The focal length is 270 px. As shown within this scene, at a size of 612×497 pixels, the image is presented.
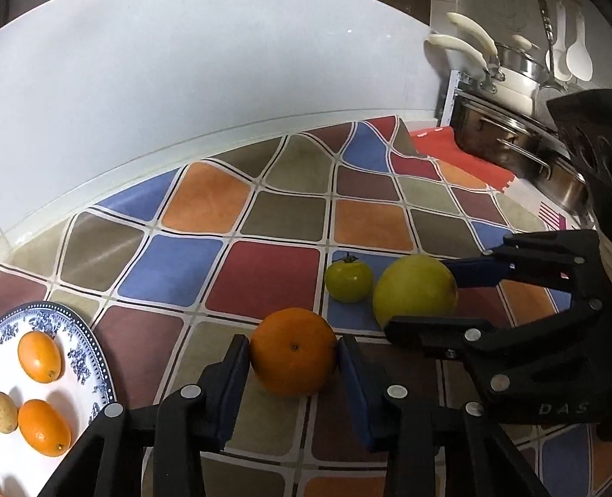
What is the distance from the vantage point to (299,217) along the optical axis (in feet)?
0.761

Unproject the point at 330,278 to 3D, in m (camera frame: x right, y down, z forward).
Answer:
(0.014, 0.018, 0.156)

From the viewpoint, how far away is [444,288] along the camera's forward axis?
12.0cm

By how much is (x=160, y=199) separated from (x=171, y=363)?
139 millimetres

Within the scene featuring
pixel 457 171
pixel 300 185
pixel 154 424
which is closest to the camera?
pixel 154 424

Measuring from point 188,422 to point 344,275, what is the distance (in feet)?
0.376

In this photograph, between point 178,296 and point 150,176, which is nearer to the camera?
point 178,296

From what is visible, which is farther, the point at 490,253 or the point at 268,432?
the point at 490,253

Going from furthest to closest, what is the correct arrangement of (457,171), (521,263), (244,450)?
1. (457,171)
2. (521,263)
3. (244,450)

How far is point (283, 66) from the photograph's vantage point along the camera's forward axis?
241 millimetres

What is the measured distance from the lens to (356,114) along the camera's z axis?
349 millimetres

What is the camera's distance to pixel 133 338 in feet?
0.436

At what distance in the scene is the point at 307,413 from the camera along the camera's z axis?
111 mm

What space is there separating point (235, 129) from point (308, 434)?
0.873 ft

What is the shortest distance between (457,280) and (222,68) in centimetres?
26.0

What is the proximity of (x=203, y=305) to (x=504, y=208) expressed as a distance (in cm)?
36.8

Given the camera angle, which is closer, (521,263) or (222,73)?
(521,263)

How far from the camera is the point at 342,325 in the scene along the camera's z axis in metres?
0.152

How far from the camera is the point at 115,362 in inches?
4.66

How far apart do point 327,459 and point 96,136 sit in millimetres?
276

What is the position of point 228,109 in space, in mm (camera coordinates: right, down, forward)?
(-75, -141, 234)

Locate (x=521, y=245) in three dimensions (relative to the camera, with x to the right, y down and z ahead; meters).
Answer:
(0.137, -0.006, 0.129)

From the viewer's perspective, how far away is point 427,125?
46.3 cm
